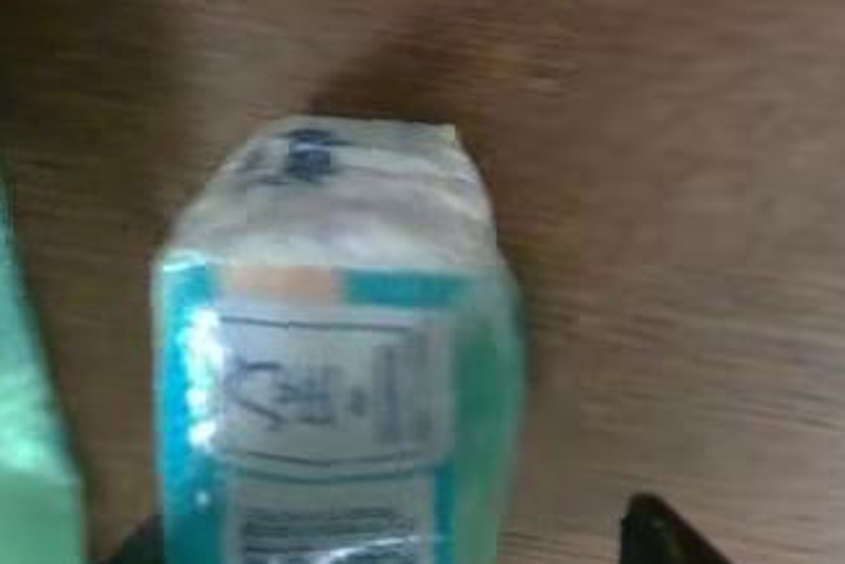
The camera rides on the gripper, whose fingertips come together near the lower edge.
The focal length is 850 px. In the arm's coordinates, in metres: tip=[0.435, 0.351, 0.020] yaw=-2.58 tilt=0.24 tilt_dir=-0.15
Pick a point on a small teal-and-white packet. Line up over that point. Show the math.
Small teal-and-white packet: pixel (336, 391)
Going straight down, the gripper lands at: (404, 541)
Error right in the picture ≈ -0.002 m
Error up in the picture ≈ 0.029 m
Picture right, in the arm's axes = (cos(yaw), sin(yaw)) = (cos(-2.58), sin(-2.58)) = (-0.846, -0.533)
Picture up, in the arm's axes = (-sin(yaw), cos(yaw)) = (0.533, -0.846)
Move = error right × picture right + error up × picture up = -0.002 × (-0.846, -0.533) + 0.029 × (0.533, -0.846) = (0.017, -0.023) m
Goal = tip + move = (0.435, 0.351) + (0.017, -0.023) = (0.452, 0.328) m
Distance to move = √(0.017² + (-0.023)²) = 0.029 m
Lined up before moving (within 0.02 m)? 0.029 ≥ 0.02, so no
